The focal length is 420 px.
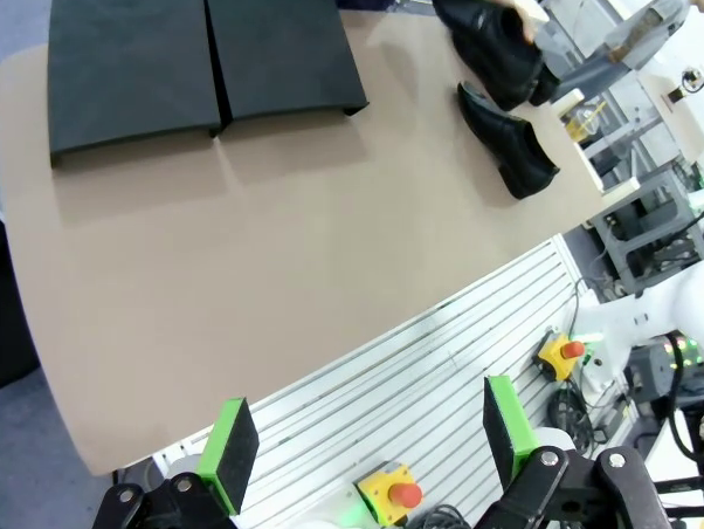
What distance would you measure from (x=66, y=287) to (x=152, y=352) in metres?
0.127

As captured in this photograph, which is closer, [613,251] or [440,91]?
[440,91]

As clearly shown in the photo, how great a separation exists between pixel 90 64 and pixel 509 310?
0.870 m

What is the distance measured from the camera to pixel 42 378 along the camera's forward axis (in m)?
1.028

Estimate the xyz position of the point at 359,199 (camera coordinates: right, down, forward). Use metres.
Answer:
(0.011, -0.095, 0.614)

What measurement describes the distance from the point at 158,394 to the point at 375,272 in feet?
1.070

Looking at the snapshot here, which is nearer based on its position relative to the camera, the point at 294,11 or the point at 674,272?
the point at 294,11

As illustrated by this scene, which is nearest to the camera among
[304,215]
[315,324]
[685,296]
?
[315,324]

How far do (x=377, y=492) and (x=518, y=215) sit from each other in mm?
556

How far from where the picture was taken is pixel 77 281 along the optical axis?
1.342 ft

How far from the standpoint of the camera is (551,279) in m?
0.966

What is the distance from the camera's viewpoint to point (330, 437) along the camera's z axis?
0.616 m

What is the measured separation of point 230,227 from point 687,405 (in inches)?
109.50

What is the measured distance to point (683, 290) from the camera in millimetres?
660

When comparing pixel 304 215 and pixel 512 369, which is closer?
pixel 304 215

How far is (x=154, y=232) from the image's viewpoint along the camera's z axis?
46.8cm

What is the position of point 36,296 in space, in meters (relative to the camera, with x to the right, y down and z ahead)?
(-0.353, 0.033, 0.381)

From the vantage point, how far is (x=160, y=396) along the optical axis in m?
0.413

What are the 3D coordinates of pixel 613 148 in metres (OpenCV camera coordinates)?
(1.676, -0.765, 2.303)

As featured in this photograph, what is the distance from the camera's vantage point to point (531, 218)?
2.589ft

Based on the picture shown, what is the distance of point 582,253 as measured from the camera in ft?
7.708

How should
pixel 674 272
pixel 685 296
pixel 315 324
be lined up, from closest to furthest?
pixel 315 324 < pixel 685 296 < pixel 674 272

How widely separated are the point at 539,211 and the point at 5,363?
3.942 ft
